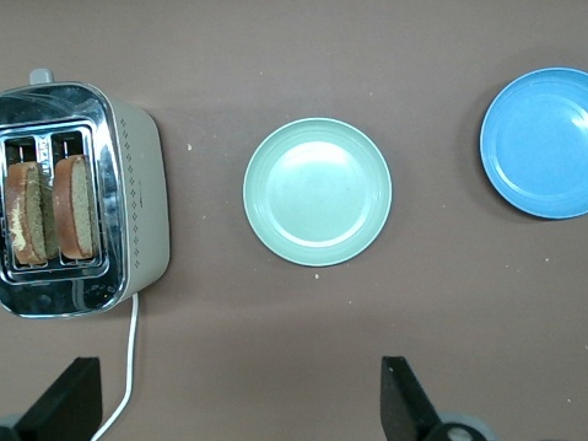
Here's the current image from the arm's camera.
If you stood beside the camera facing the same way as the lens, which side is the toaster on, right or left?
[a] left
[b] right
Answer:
a
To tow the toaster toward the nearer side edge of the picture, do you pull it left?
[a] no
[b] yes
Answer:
b
